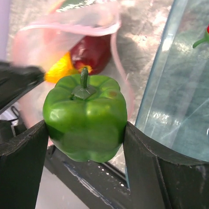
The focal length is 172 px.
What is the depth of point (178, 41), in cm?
26.1
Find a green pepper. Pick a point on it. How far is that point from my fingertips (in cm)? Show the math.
Where the fingertips would meet: pixel (85, 124), depth ≈ 14.9 cm
Green pepper: pixel (84, 118), depth ≈ 12.1 cm
Ahead = object depth − fingertip depth = 12.1 − 14.9 = -2.8 cm
Right of the fingertips ≈ 0.0 cm
Down from the fingertips ≈ -0.8 cm
Total distance = √(ahead² + right² + down²) = √((-2.8)² + 0.0² + (-0.8)²) = 2.9 cm
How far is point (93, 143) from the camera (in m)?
0.132
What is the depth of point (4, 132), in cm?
42.5
